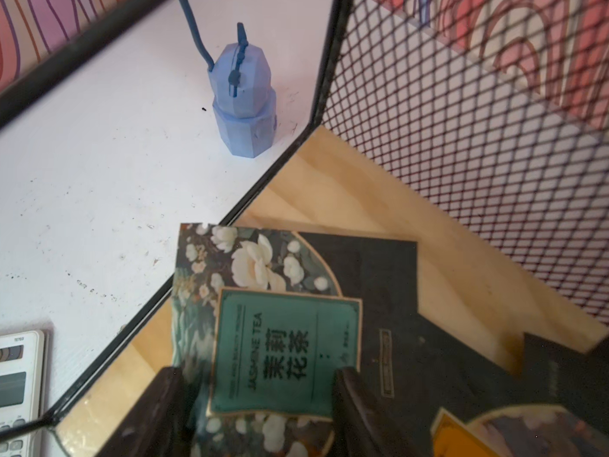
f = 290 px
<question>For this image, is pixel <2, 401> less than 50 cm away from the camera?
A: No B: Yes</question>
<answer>B</answer>
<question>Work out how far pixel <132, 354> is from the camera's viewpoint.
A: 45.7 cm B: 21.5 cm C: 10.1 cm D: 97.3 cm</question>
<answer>C</answer>
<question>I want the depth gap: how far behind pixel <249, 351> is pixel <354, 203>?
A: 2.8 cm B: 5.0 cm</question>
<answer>B</answer>
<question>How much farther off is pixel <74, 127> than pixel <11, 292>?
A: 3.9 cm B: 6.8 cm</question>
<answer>B</answer>
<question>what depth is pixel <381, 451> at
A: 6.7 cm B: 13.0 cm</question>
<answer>A</answer>
